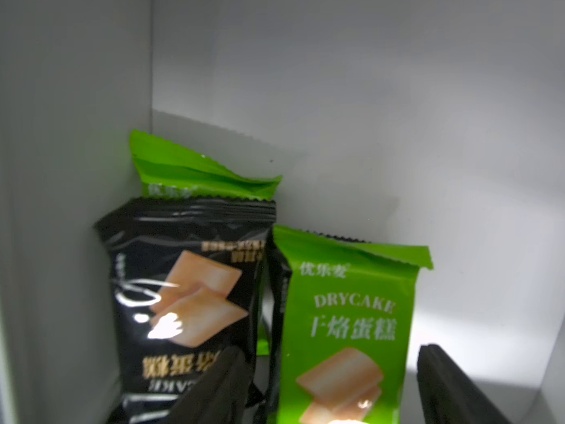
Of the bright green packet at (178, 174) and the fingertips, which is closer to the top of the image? The bright green packet at (178, 174)
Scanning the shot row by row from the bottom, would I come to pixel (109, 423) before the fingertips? Yes
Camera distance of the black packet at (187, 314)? 8.1 cm
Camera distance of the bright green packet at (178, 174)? 9.5 cm
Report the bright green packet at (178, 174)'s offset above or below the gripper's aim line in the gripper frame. Up: 5.6 cm
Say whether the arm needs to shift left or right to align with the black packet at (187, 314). Left
